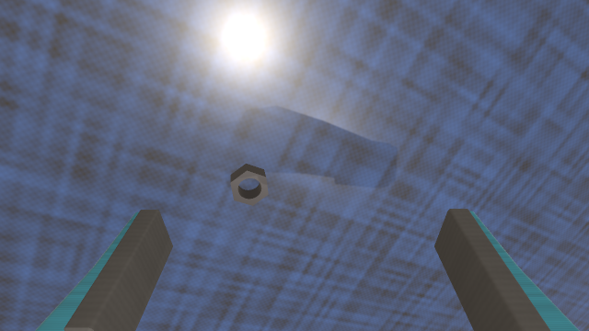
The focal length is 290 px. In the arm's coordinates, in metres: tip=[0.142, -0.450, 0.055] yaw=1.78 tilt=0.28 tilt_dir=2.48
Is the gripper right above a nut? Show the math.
Nut: pixel (252, 193)
Where the gripper would land: (290, 197)
Gap right in the picture ≈ -0.015 m
Gap up in the picture ≈ 0.006 m
Picture right, in the arm's axes = (cos(yaw), sin(yaw)) = (cos(1.78), sin(1.78)) = (-0.208, 0.978)
Picture up, in the arm's axes = (-sin(yaw), cos(yaw)) = (-0.978, -0.208)
Move = gap right × picture right + gap up × picture up = -0.015 × (-0.208, 0.978) + 0.006 × (-0.978, -0.208) = (-0.003, -0.016) m
Goal = tip + move = (0.142, -0.450) + (-0.003, -0.016) = (0.139, -0.466) m
Length of the move = √((-0.003)² + (-0.016)²) = 0.016 m
Lined up (within 0.02 m)? 0.016 < 0.02, so yes
